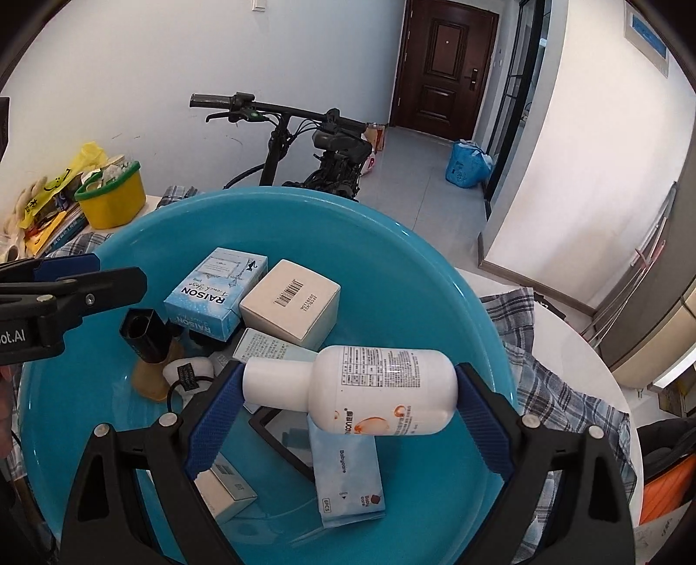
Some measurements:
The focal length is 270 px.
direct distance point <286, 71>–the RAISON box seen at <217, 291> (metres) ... 1.419
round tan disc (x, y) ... Not in frame.
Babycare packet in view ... Yes.
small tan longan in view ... No.
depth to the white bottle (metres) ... 0.093
